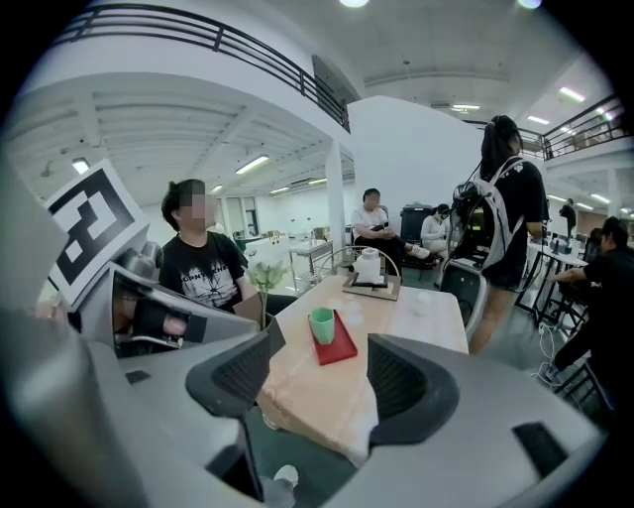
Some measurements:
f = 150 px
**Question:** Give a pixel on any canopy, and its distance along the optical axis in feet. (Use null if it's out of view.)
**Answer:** null

